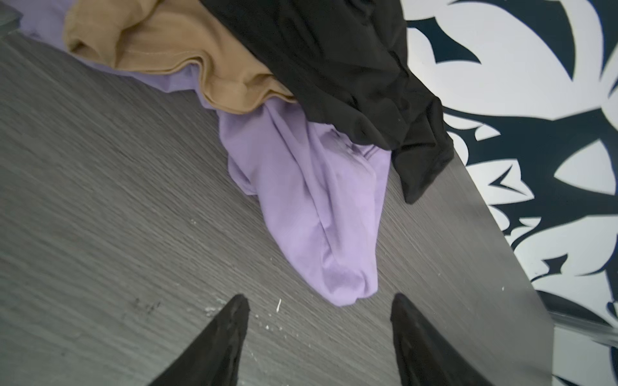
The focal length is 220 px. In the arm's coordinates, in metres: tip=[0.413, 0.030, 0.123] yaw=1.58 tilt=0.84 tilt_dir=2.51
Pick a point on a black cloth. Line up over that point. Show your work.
Black cloth: at (331, 47)
Going straight down, the gripper lands at: (243, 269)
Offset right in the picture ≈ 0.037 m
Offset up in the picture ≈ 0.163 m
Picture right, in the arm's axes = (cos(yaw), sin(yaw)) = (cos(1.58), sin(1.58)) = (-0.009, 1.000)
Picture up, in the arm's axes = (-sin(yaw), cos(yaw)) = (-1.000, -0.009)
Move = offset right × picture right + offset up × picture up = 0.037 × (-0.009, 1.000) + 0.163 × (-1.000, -0.009) = (-0.163, 0.036) m
Target = tip + move = (0.413, 0.030) + (-0.163, 0.036) = (0.250, 0.066) m
Distance to move = √((-0.163)² + 0.036²) = 0.167 m
Lined up to begin with (within 0.02 m)? 0.167 ≥ 0.02, so no
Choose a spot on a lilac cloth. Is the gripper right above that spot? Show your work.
Lilac cloth: at (316, 179)
Going straight down, the gripper lands at: (243, 269)
Offset right in the picture ≈ 0.042 m
Offset up in the picture ≈ 0.070 m
Picture right, in the arm's axes = (cos(yaw), sin(yaw)) = (cos(1.58), sin(1.58)) = (-0.009, 1.000)
Picture up, in the arm's axes = (-sin(yaw), cos(yaw)) = (-1.000, -0.009)
Move = offset right × picture right + offset up × picture up = 0.042 × (-0.009, 1.000) + 0.070 × (-1.000, -0.009) = (-0.070, 0.041) m
Target = tip + move = (0.413, 0.030) + (-0.070, 0.041) = (0.343, 0.071) m
Distance to move = √((-0.070)² + 0.041²) = 0.081 m
Lined up (within 0.02 m)? 0.081 ≥ 0.02, so no
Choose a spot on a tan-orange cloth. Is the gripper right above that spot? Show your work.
Tan-orange cloth: at (149, 36)
Going straight down, the gripper lands at: (243, 269)
Offset right in the picture ≈ -0.078 m
Offset up in the picture ≈ 0.147 m
Picture right, in the arm's axes = (cos(yaw), sin(yaw)) = (cos(1.58), sin(1.58)) = (-0.009, 1.000)
Picture up, in the arm's axes = (-sin(yaw), cos(yaw)) = (-1.000, -0.009)
Move = offset right × picture right + offset up × picture up = -0.078 × (-0.009, 1.000) + 0.147 × (-1.000, -0.009) = (-0.146, -0.079) m
Target = tip + move = (0.413, 0.030) + (-0.146, -0.079) = (0.267, -0.049) m
Distance to move = √((-0.146)² + (-0.079)²) = 0.166 m
Lined up (within 0.02 m)? 0.166 ≥ 0.02, so no
